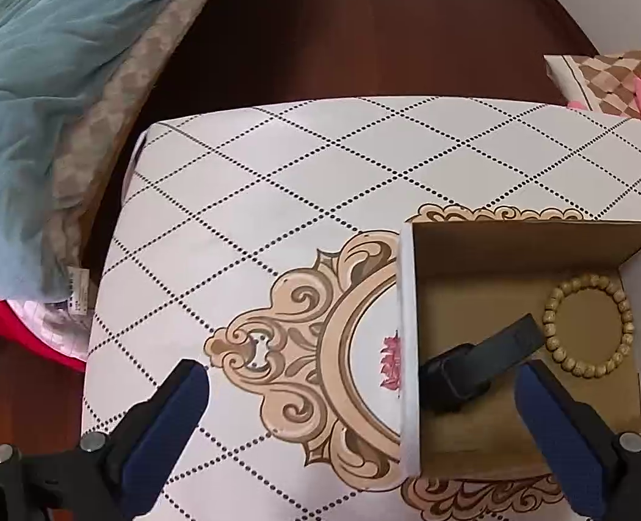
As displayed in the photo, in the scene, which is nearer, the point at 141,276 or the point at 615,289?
the point at 615,289

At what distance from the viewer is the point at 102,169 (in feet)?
1.36

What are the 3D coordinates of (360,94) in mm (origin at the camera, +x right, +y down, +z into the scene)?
(102, -449, 945)

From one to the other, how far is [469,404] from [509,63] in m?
1.14

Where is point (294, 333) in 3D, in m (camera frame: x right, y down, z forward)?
(-0.017, 0.047, 0.240)

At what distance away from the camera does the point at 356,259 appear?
0.25 meters

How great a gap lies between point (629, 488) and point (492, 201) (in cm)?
24.2

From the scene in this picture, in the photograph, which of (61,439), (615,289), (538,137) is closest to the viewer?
(615,289)

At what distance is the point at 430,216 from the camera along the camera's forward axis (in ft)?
0.85

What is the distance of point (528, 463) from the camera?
0.14 m

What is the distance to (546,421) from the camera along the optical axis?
8.0 centimetres

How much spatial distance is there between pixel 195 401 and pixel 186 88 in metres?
1.19

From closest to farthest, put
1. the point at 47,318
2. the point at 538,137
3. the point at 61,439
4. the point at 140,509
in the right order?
the point at 140,509 < the point at 538,137 < the point at 47,318 < the point at 61,439

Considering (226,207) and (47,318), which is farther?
(47,318)

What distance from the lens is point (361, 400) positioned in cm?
21.6

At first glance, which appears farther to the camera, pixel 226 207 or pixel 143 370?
pixel 226 207

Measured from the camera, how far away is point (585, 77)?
57.5 centimetres

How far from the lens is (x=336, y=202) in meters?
0.28

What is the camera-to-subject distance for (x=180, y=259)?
0.900 feet

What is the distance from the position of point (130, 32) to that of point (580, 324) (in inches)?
24.24

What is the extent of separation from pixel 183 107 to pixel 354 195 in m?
0.96

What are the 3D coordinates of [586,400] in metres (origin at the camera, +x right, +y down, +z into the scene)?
(0.171, 0.094, 0.187)

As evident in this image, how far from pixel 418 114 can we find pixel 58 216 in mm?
396
